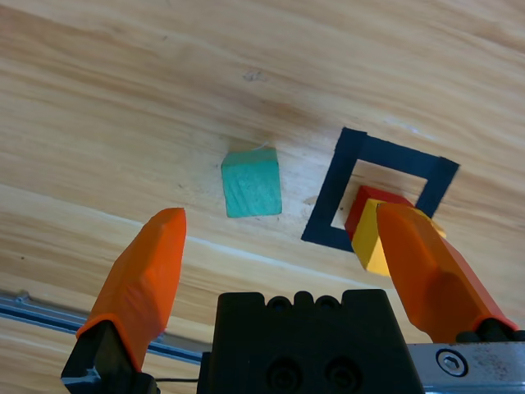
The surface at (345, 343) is 20.4 cm above the table.
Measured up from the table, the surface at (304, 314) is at 19.6 cm.
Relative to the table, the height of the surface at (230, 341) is 20.4 cm.
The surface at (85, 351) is 20.3 cm above the table.
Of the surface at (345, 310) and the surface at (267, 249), the surface at (345, 310) is higher.
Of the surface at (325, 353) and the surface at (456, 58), the surface at (456, 58) is lower.
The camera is 25.8 cm above the table.
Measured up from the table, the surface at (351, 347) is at 20.5 cm.
